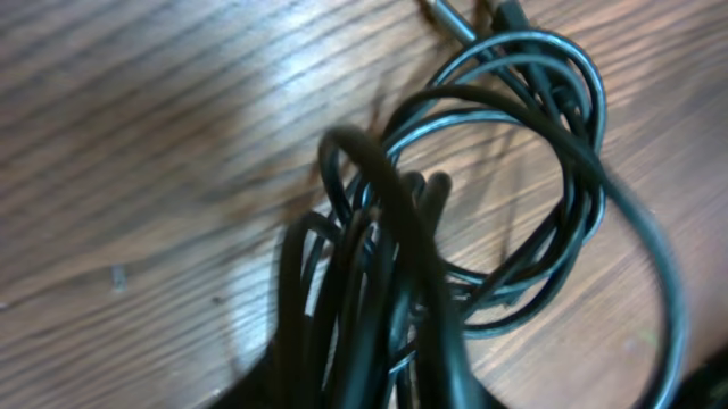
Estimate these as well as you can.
pixel (595, 334) range from camera: 27 centimeters
3D distance between pixel (193, 160) and pixel (697, 289): 40 centimeters
pixel (595, 334) → pixel (145, 234) length: 30 centimeters
